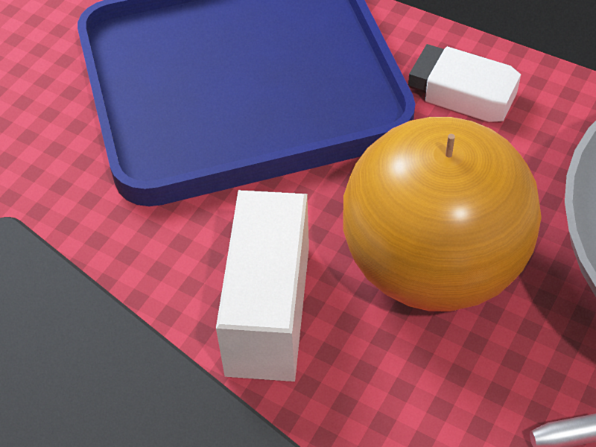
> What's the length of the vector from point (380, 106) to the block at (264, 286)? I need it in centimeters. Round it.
14 cm
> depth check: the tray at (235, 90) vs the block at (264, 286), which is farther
the tray
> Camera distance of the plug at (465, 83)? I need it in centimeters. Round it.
46 cm
